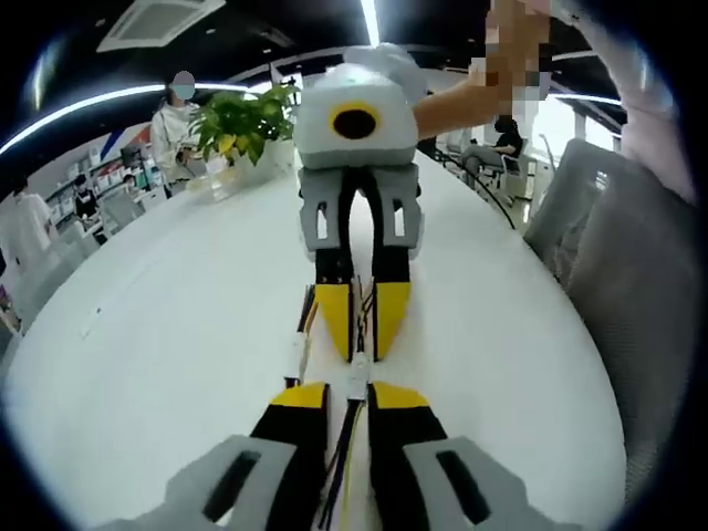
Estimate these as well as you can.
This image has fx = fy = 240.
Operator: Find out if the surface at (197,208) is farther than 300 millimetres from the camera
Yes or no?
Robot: yes
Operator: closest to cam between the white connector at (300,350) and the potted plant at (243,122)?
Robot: the white connector
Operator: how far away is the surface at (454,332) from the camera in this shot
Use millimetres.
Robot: 156 millimetres
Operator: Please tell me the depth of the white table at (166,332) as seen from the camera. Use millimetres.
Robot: 168 millimetres
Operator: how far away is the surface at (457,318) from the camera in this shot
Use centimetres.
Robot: 16.6 centimetres
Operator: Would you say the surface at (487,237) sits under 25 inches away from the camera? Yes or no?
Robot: yes
